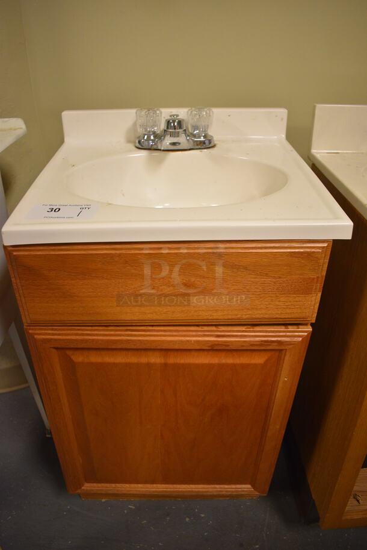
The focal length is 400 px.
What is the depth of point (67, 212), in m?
0.592
